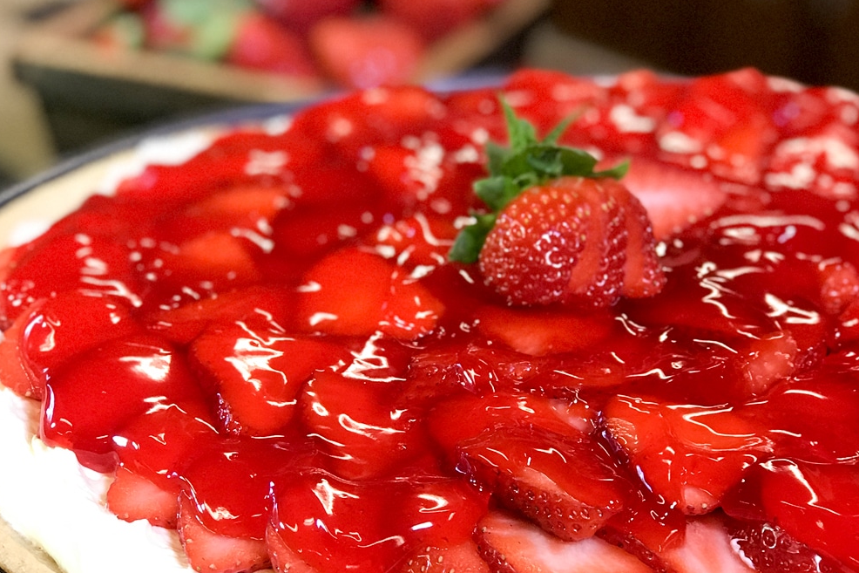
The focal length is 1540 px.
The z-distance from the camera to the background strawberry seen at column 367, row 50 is 556 mm.
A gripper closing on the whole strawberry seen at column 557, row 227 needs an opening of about 30 mm.
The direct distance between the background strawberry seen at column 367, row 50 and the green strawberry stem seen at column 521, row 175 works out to 280 mm.
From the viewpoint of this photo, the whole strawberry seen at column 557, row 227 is 271 mm away.
